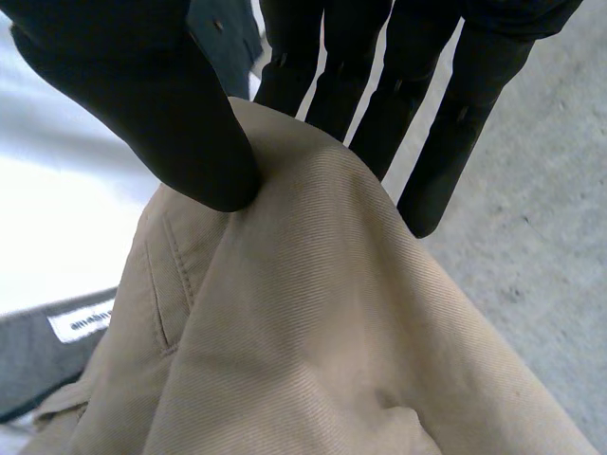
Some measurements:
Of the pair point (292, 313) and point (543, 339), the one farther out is point (543, 339).
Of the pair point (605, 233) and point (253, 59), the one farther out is point (253, 59).
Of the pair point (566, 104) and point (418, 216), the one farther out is point (566, 104).
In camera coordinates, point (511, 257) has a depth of 58.9 centimeters.
